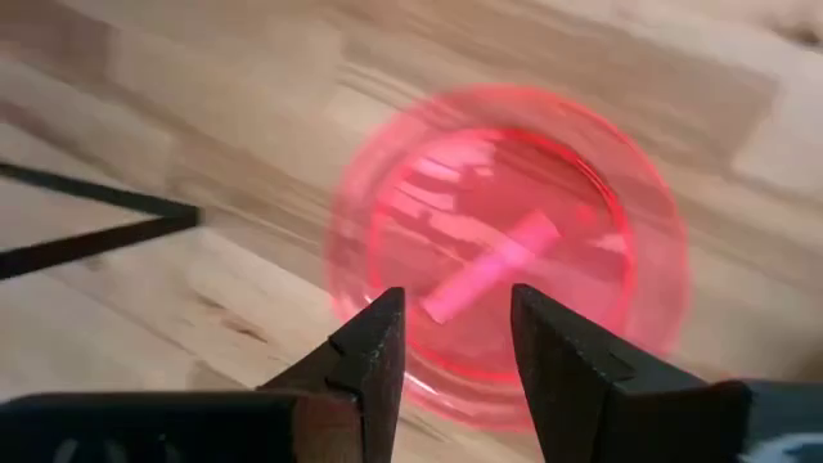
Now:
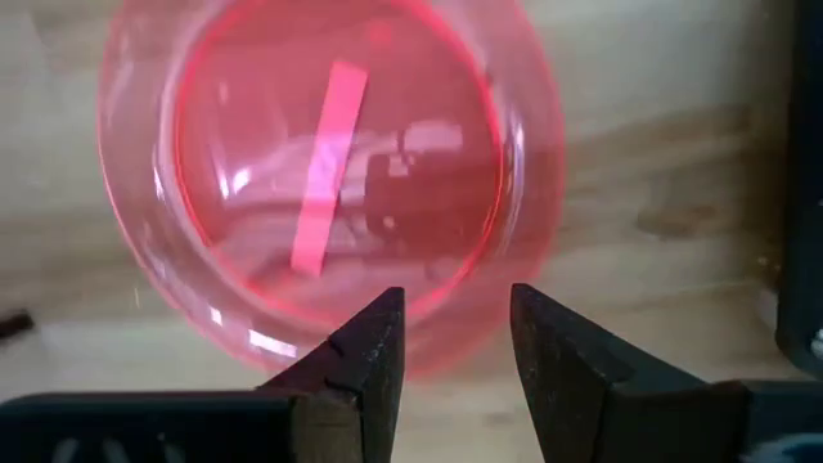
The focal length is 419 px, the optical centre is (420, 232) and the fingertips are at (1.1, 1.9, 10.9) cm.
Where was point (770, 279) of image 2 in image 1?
out of view
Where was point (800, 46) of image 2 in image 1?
out of view
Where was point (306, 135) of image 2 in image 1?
[495, 233]
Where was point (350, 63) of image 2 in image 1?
[547, 216]
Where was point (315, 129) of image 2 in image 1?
[506, 231]
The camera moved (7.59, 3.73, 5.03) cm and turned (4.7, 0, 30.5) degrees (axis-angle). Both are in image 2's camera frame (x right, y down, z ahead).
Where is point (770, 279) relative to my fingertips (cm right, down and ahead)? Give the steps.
Same point in image 1: out of view, so can't triangulate
Depth ≈ 13.4 cm
Right of the camera ≈ 11.4 cm
Down from the camera ≈ 1.5 cm
From the fingertips = (right, down, depth) - fingertips = (11.4, 1.5, 13.4) - (1.1, 1.9, 10.9) = (10.3, -0.4, 2.5) cm
Between the fingers? no
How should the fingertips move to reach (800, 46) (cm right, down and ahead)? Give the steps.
Same point in image 1: out of view, so can't triangulate
Depth ≈ 11.1 cm
Right of the camera ≈ 10.2 cm
Down from the camera ≈ -5.0 cm
From the fingertips = (right, down, depth) - fingertips = (10.2, -5.0, 11.1) - (1.1, 1.9, 10.9) = (9.1, -6.9, 0.2) cm
Between the fingers? no
